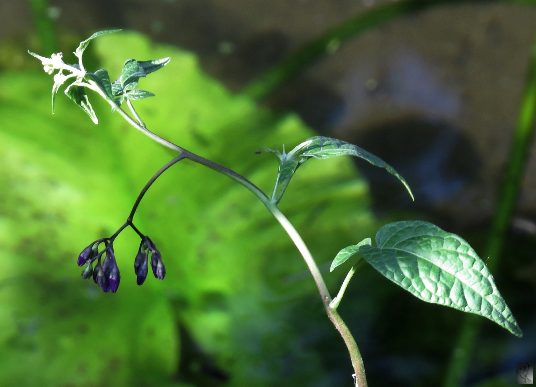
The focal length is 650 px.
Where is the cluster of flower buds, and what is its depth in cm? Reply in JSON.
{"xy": [111, 267], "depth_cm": 21.3}
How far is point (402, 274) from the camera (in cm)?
18.9
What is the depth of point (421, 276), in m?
0.188
